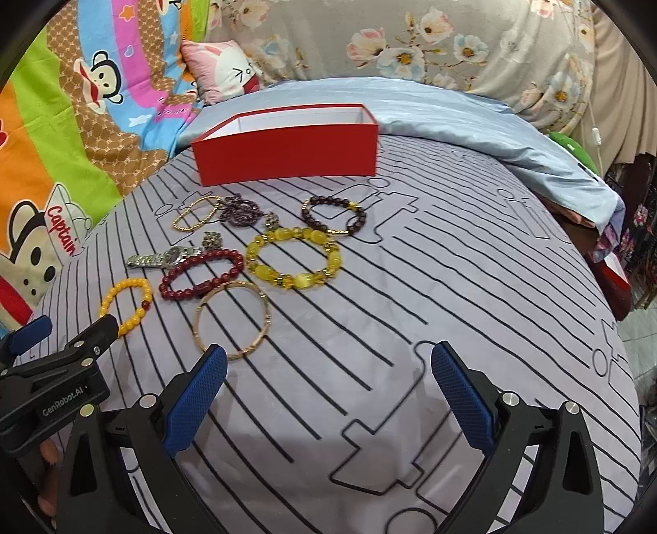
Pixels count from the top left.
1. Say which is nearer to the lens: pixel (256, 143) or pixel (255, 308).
Pixel (255, 308)
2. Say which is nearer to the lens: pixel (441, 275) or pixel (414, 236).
Pixel (441, 275)
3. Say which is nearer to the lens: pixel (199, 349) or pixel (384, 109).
Pixel (199, 349)
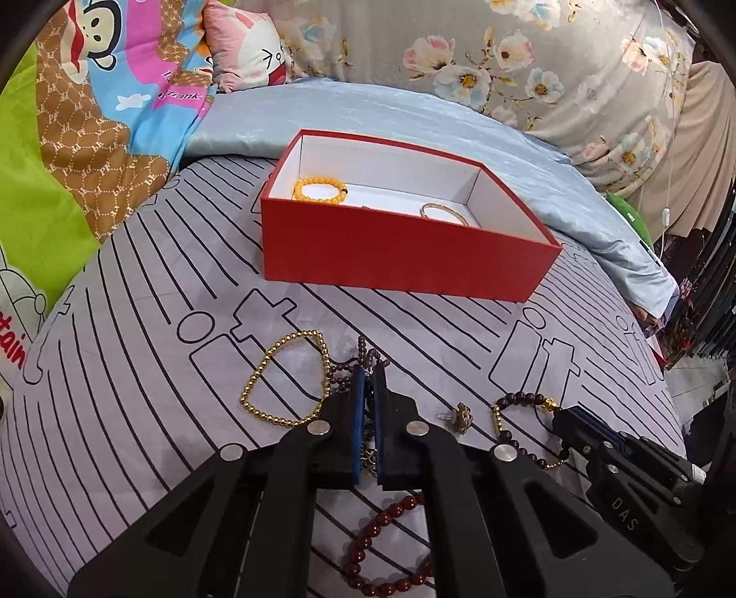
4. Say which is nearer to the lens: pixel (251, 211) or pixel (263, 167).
Pixel (251, 211)
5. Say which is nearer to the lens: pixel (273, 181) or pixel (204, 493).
Pixel (204, 493)
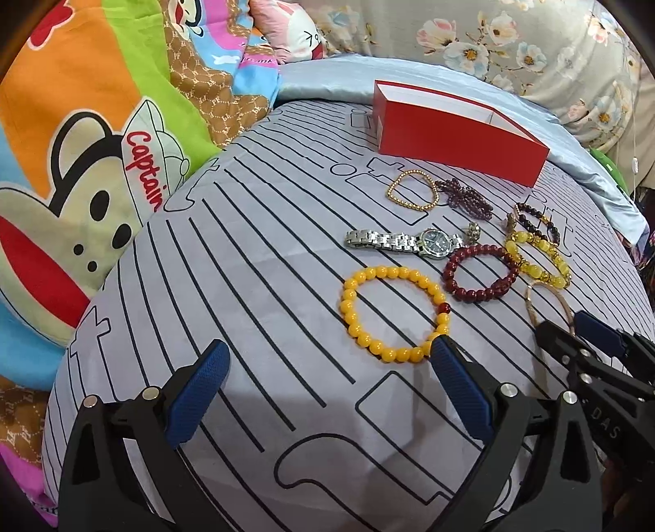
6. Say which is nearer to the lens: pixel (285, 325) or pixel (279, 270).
Pixel (285, 325)
